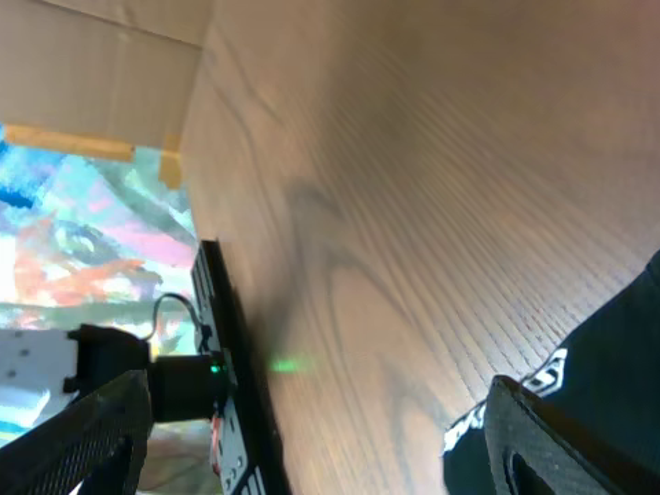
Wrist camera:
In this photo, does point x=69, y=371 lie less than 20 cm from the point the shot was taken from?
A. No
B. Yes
A
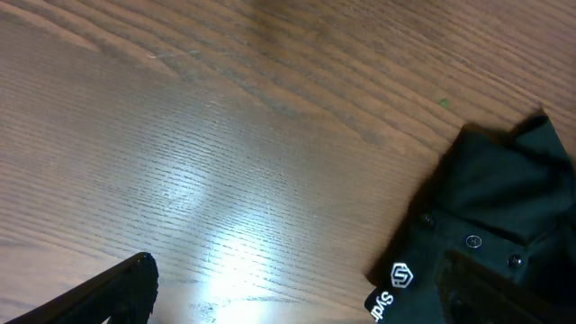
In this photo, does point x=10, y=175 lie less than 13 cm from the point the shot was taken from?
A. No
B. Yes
A
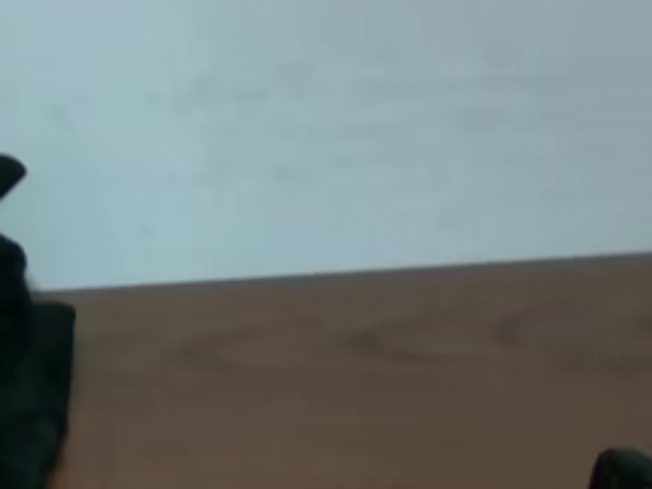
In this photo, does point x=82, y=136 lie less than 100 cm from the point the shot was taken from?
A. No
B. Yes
B
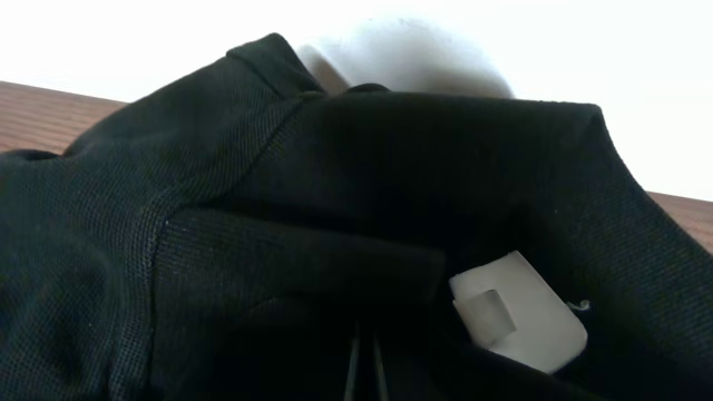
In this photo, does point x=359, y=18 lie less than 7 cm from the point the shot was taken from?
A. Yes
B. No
B
